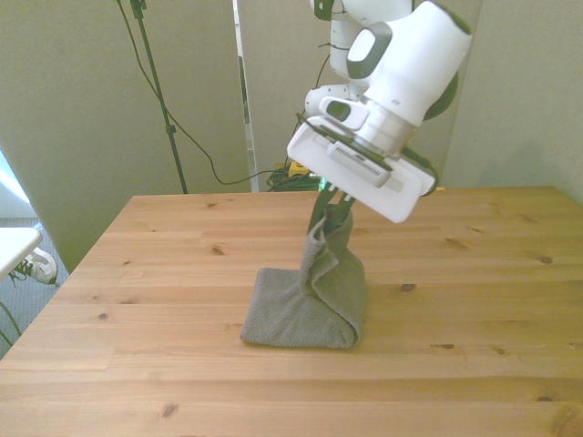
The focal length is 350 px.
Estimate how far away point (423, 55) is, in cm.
41.0
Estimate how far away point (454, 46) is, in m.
0.406
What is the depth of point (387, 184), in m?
0.491
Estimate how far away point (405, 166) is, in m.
0.478
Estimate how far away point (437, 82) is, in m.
0.423
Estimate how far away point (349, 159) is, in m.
0.498
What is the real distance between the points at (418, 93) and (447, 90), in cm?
12.7
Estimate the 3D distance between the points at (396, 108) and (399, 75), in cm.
3.9
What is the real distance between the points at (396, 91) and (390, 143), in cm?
6.3
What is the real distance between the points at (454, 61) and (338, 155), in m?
0.177
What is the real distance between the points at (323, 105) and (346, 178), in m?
0.106
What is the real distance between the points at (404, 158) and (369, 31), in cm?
17.8
